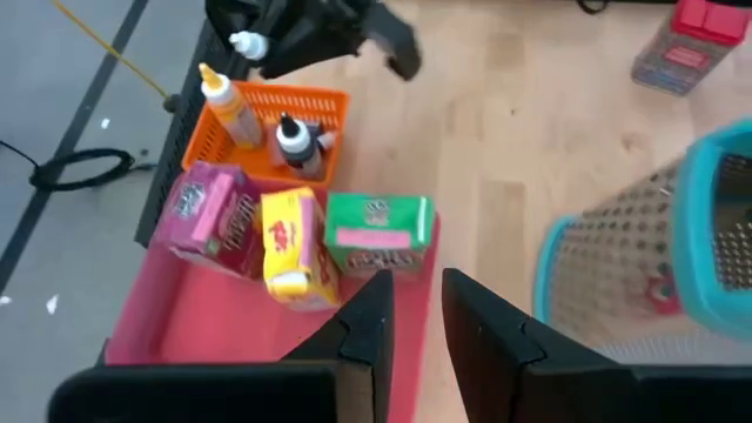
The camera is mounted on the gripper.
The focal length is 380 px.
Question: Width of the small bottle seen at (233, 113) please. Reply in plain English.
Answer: 3.2cm, roughly.

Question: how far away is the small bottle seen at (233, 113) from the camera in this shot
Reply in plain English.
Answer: Depth: 37.6cm.

